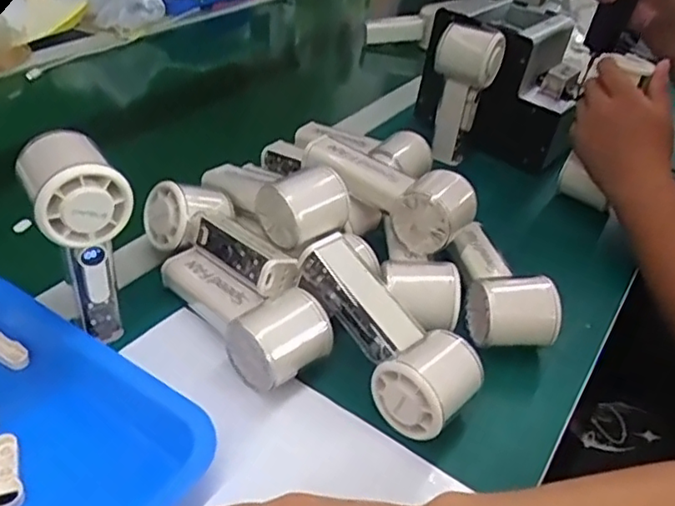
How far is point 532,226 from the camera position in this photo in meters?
0.709

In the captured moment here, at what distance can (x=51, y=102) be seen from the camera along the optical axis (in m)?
1.165

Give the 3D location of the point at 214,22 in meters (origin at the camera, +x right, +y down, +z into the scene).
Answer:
(-0.253, -0.471, 1.277)

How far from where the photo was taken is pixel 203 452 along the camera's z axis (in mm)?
365

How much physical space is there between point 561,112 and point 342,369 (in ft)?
1.483

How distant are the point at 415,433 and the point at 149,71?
84.2 cm

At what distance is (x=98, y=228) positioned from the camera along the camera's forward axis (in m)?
0.388

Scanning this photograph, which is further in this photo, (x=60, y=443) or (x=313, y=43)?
(x=313, y=43)

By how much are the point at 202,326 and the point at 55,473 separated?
14.8 cm

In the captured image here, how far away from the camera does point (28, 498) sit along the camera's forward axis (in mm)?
349

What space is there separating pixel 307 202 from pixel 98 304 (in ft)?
0.618

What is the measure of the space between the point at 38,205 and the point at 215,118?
1.089m

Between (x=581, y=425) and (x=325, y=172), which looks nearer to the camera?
(x=325, y=172)

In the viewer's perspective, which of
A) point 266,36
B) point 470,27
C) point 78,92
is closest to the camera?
point 470,27

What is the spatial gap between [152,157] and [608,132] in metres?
0.985

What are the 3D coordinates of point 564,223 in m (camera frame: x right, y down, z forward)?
(0.253, -0.032, 0.692)

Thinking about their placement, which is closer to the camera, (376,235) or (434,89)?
(376,235)

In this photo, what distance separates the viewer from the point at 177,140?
1.378 meters

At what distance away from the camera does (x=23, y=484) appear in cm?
35.5

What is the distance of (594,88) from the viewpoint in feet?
2.085

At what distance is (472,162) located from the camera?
0.754 metres

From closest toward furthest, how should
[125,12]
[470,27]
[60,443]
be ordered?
[60,443], [470,27], [125,12]

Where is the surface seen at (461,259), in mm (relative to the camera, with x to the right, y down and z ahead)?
(110, 6, 549)
